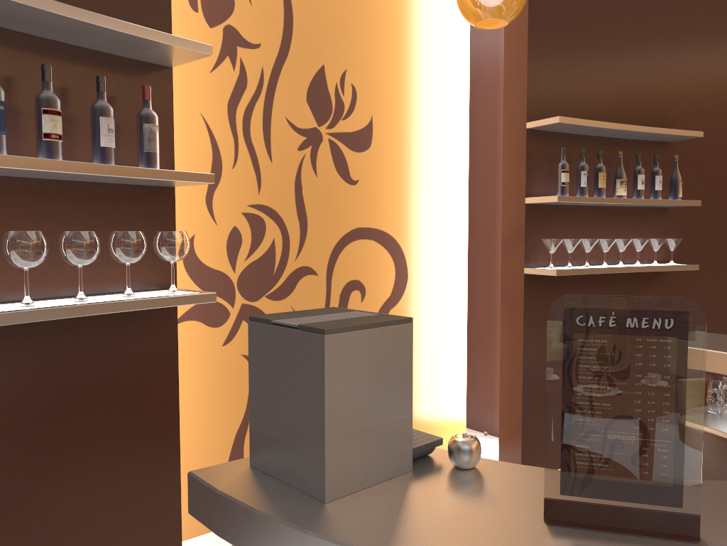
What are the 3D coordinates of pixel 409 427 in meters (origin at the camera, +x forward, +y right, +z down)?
(1.37, 0.10, 0.34)

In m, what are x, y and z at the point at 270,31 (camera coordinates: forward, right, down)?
(3.50, -0.52, -1.34)

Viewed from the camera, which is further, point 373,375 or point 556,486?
point 373,375

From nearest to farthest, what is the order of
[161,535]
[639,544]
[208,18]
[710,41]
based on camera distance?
1. [639,544]
2. [161,535]
3. [208,18]
4. [710,41]

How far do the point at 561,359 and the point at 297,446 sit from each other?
55 cm

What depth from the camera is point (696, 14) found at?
14.2ft

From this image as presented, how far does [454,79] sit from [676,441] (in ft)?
12.3

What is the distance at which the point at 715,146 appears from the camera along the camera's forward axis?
4.46 m

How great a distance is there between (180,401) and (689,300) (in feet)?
9.01

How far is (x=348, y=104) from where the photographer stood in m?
3.87

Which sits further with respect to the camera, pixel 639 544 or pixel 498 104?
pixel 498 104

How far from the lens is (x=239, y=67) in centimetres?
339

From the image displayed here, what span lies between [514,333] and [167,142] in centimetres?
243

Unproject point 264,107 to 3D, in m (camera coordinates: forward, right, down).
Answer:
(3.50, -0.55, -0.92)

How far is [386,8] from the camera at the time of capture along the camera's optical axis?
13.2ft

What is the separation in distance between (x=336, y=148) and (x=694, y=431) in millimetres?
3023

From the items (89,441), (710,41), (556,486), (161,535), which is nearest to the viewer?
(556,486)

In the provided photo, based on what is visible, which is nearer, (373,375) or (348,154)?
(373,375)

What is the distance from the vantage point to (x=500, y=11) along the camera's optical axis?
257 cm

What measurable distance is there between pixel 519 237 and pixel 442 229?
2.36 ft

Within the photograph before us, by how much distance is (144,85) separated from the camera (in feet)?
7.04

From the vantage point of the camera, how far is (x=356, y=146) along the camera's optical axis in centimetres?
392

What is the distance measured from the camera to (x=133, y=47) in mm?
2106
